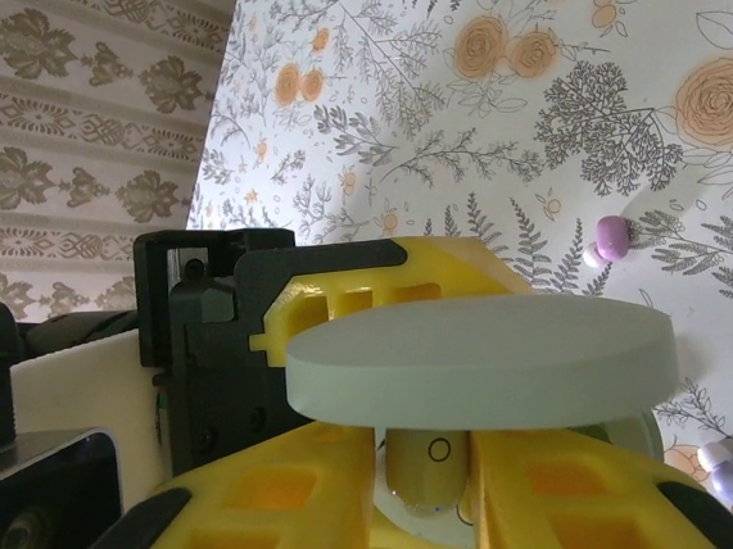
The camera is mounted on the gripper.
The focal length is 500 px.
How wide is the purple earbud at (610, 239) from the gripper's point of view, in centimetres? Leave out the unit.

1.6

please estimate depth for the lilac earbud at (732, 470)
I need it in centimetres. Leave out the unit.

20.1

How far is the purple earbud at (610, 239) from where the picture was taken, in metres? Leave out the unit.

0.237

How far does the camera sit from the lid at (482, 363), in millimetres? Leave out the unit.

60

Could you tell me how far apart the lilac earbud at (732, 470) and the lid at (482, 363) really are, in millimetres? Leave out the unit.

202

